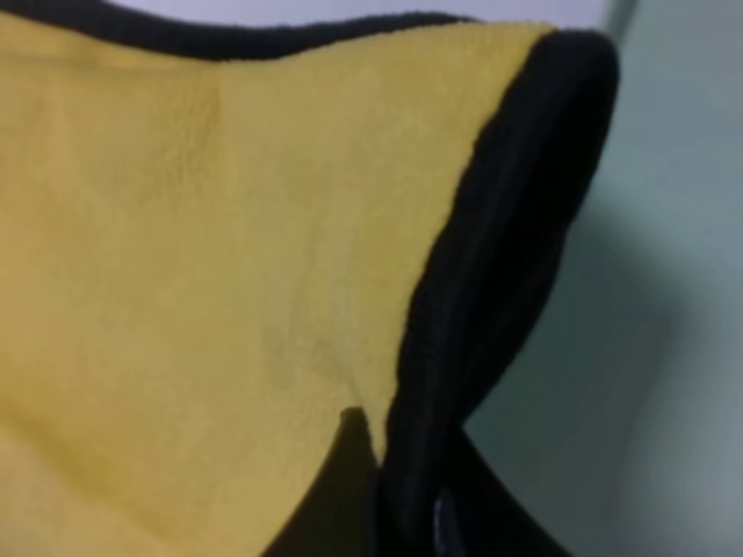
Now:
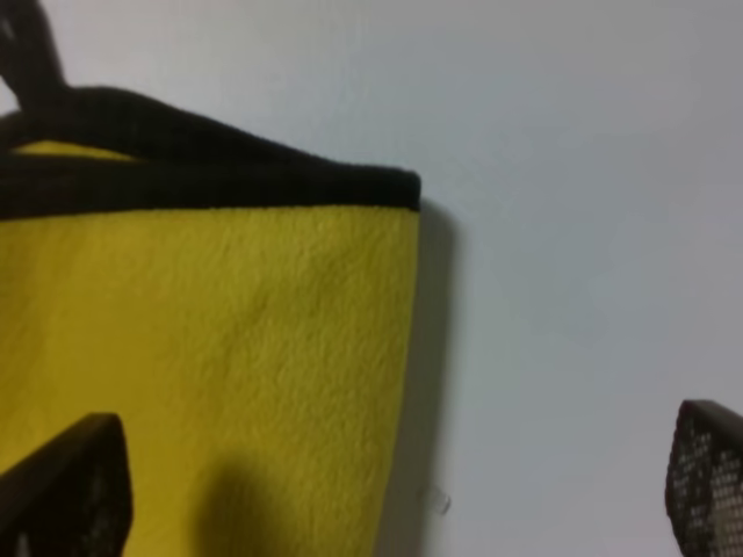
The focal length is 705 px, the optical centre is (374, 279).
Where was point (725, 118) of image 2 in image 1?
out of view
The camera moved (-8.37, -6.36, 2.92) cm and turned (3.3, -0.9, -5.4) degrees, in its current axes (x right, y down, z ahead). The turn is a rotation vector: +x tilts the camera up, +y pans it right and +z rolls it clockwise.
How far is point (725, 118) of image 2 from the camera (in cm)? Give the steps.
In image 1: out of view, so can't triangulate
Depth by eye ~ 17.5 cm
